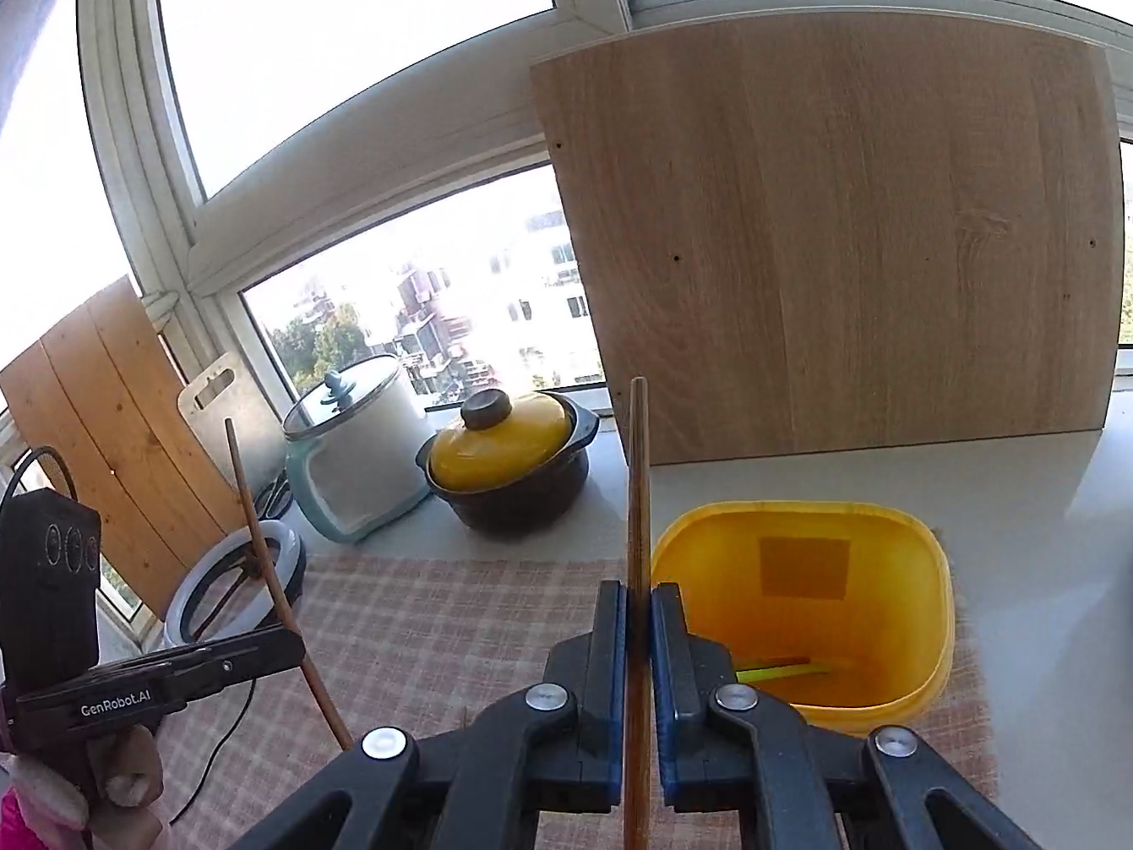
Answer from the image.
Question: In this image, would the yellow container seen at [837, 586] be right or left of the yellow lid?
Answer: Right.

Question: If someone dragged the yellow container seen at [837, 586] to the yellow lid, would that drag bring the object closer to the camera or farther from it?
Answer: Farther.

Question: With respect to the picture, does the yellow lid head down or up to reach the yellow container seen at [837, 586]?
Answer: Down.

